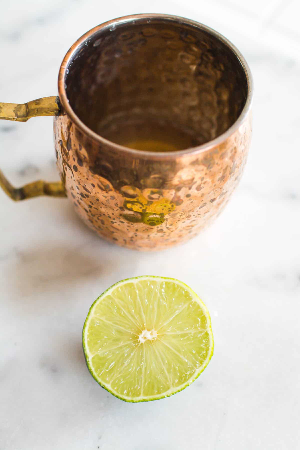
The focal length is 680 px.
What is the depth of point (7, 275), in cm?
30.7
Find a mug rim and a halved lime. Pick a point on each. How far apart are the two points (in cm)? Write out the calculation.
Mug rim: at (143, 152), depth ≈ 24.5 cm
Halved lime: at (147, 338), depth ≈ 27.7 cm
Gap across the image ≈ 7.2 cm
Depth gap = 27.7 - 24.5 = 3.2 cm
Distance = √(gap across the image² + depth gap²) = √(7.2² + 3.2²) = 7.9 cm
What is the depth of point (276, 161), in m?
0.35
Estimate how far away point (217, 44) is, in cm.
28.6
